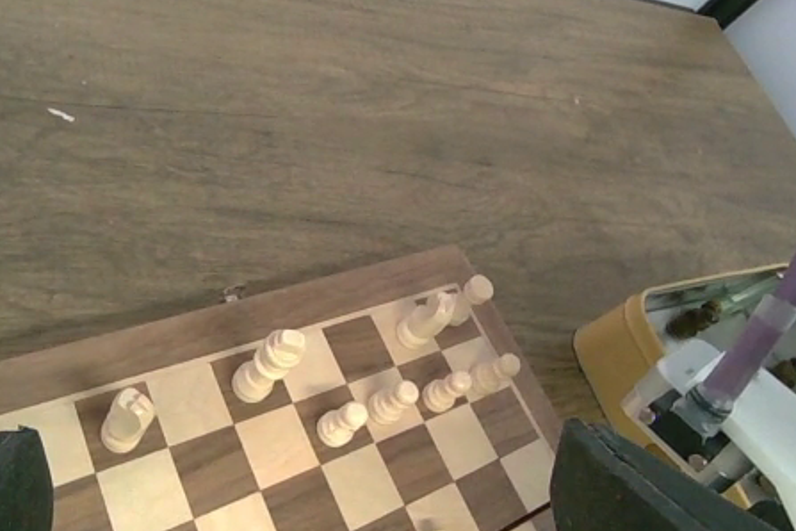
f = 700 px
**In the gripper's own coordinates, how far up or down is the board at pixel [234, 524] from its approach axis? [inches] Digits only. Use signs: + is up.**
-6.3

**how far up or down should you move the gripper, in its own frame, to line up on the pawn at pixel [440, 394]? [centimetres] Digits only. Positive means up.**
-15.0

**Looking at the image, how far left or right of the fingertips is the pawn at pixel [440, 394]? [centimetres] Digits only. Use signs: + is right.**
+6.8

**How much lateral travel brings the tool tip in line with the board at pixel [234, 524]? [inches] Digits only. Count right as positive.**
-1.1

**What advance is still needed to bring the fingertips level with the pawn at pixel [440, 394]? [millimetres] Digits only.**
199

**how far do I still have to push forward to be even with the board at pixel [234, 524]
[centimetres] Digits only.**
13.0

